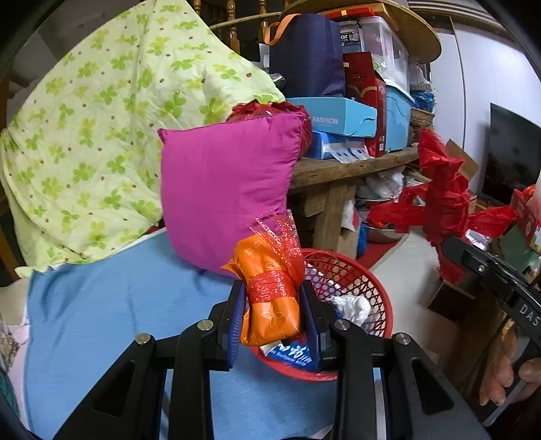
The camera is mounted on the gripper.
* **sensor-to-point x=297, y=403 distance:** 10.2 inches.
* **depth gap the red basket @ x=379, y=287 vs the blue printed wrapper @ x=295, y=354:** 4.1 inches.
* **camera-to-blue sheet @ x=119, y=322 distance:** 14.9 inches.
* **distance point x=166, y=203 to point x=297, y=403:** 20.3 inches.
* **line length the orange packet @ x=270, y=297 to point x=281, y=86:** 28.1 inches.
* **farther from camera (the orange packet @ x=270, y=297 vs the magenta cushion @ x=222, y=189):** The magenta cushion.
* **front-most of point x=203, y=400, point x=281, y=86:** Point x=203, y=400.
* **Distance (the red basket @ x=379, y=287, the blue sheet @ x=119, y=322):** 22.7 inches.
